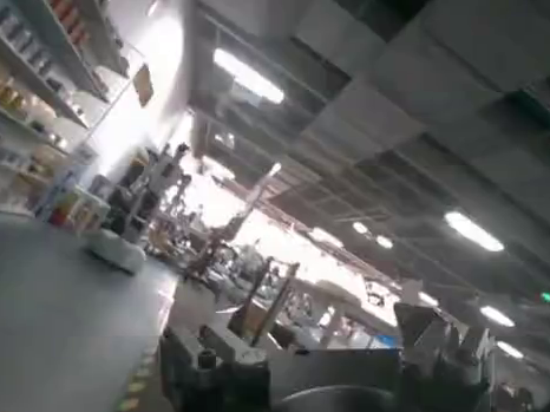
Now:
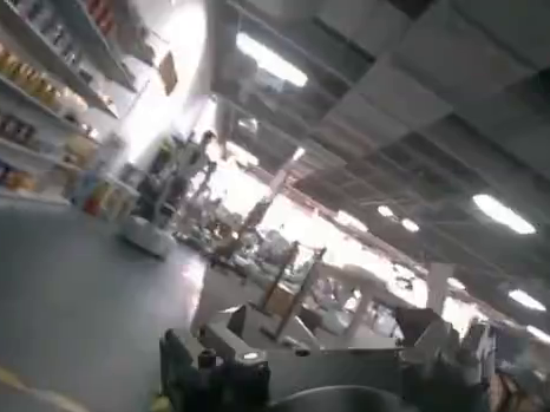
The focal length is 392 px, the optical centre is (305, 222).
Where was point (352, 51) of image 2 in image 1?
[328, 69]
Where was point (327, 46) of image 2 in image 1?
[304, 64]
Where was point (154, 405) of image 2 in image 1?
out of view
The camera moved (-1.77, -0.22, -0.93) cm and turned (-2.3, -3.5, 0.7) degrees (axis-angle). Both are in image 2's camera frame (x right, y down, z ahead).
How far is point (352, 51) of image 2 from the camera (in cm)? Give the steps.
Same point in image 1: (328, 69)
Lens distortion: small
Without the rotation = (328, 69) rotated by (2.3, 3.5, -0.7) degrees = (351, 49)
Shift in y = 49 - 51 = -2 px, too small to triangulate
Depth: about 535.2 cm
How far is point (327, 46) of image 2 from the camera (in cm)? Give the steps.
Same point in image 1: (304, 64)
Lens distortion: small
Without the rotation = (304, 64) rotated by (2.3, 3.5, -0.7) degrees = (326, 45)
Shift in x = 326 - 327 = -1 px, too small to triangulate
Depth: about 535.9 cm
